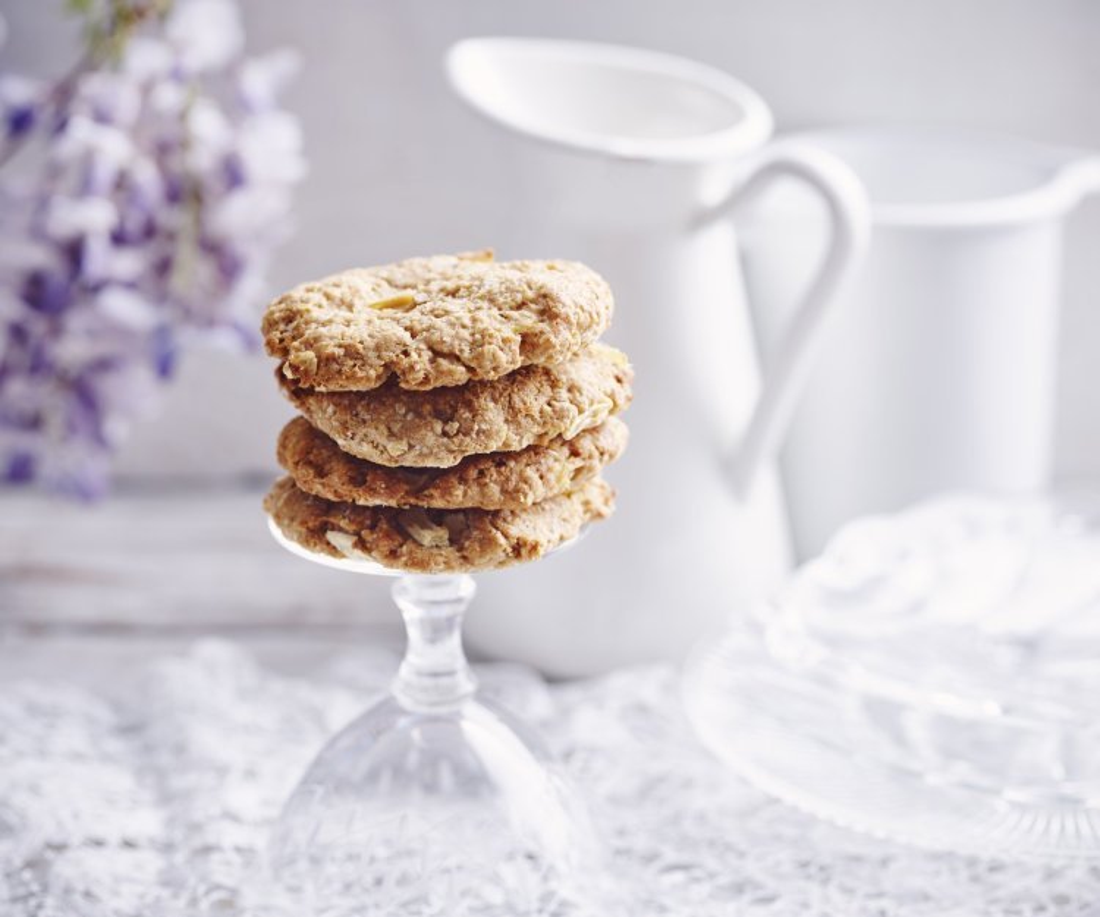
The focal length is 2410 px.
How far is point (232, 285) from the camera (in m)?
0.810
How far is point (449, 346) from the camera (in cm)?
56.3
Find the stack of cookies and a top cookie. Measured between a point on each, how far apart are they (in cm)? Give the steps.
Stack of cookies: pixel (446, 411), depth ≈ 56.9 cm
Top cookie: pixel (436, 320), depth ≈ 57.0 cm
Gap in the image plane ≈ 2.2 cm
Depth gap = 57.0 − 56.9 = 0.1 cm
Straight-line distance = √(gap in the image plane² + depth gap²) = √(2.2² + 0.1²) = 2.2 cm
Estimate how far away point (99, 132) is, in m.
0.771
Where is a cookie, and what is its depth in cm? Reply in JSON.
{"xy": [471, 411], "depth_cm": 56.9}
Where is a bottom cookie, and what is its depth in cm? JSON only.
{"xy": [434, 530], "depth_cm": 58.3}
